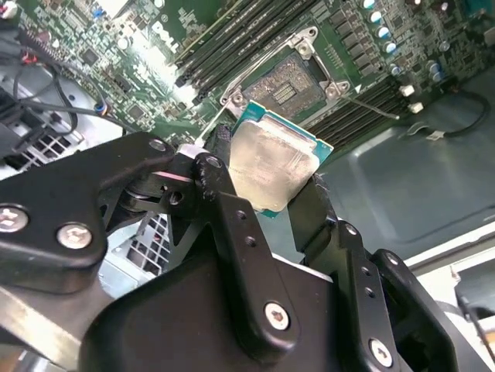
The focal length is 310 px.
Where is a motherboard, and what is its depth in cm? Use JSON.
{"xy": [343, 67], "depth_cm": 26.5}
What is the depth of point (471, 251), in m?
0.181
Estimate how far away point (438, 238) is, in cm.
19.4
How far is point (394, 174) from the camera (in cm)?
26.0
